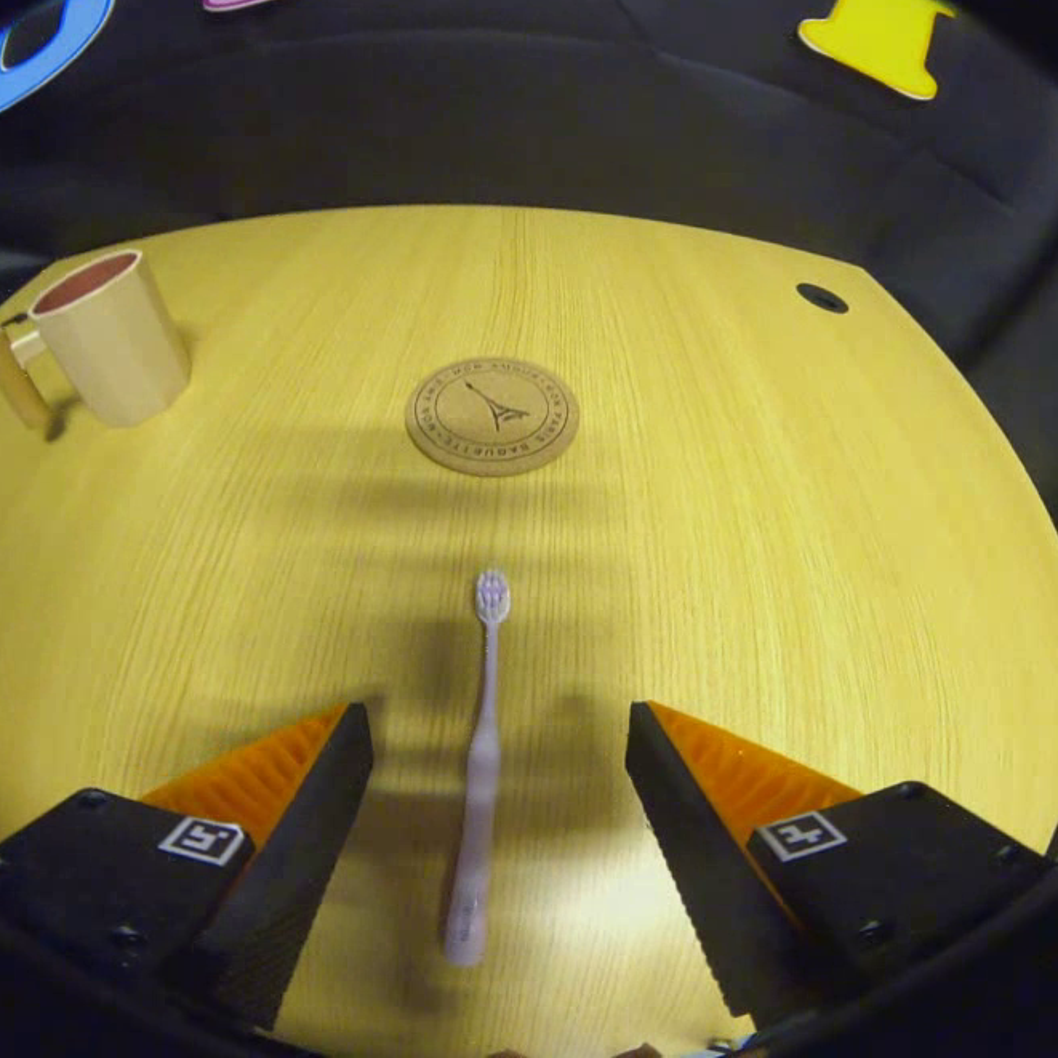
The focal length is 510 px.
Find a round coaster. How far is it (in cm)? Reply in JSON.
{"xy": [493, 412], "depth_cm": 27.6}
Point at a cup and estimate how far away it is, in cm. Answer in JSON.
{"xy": [109, 335], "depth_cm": 20.5}
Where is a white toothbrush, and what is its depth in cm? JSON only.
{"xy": [493, 596], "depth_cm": 19.7}
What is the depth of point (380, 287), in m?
0.363
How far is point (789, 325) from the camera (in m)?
0.346
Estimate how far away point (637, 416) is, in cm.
27.4
